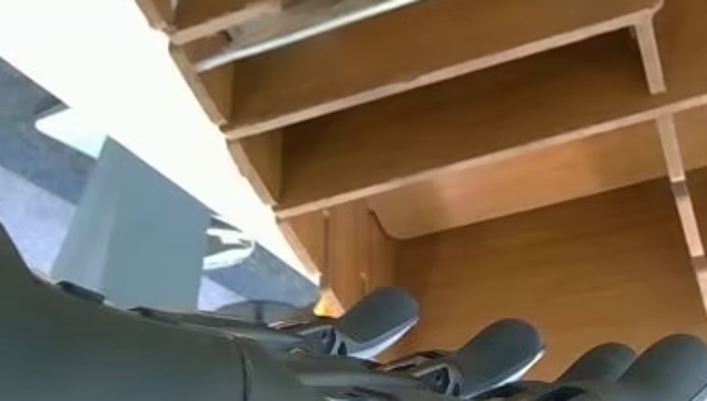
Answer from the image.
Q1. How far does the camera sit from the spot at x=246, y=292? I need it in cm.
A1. 218.8

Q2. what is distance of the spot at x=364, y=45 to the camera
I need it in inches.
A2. 7.4

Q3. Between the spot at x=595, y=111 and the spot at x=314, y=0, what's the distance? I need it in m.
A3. 0.069

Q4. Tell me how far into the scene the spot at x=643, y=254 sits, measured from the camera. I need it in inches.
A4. 9.3

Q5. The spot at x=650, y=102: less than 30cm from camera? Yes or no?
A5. yes

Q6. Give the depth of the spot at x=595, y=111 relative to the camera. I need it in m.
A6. 0.180

